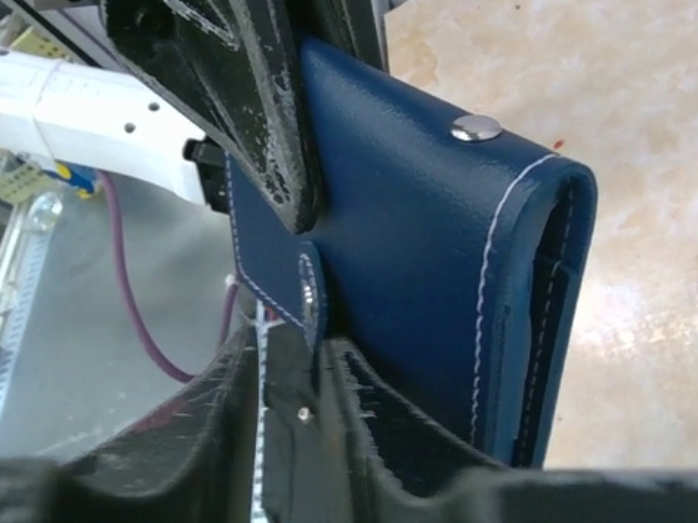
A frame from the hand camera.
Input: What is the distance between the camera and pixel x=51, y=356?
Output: Roughly 25.1 inches
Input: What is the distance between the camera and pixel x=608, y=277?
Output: Roughly 14.3 inches
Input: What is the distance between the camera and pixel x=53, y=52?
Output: Roughly 26.4 inches
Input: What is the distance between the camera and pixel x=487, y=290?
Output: Roughly 3.2 inches
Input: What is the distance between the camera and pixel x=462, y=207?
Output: Roughly 3.2 inches
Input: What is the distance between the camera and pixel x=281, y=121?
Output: Roughly 4.4 inches
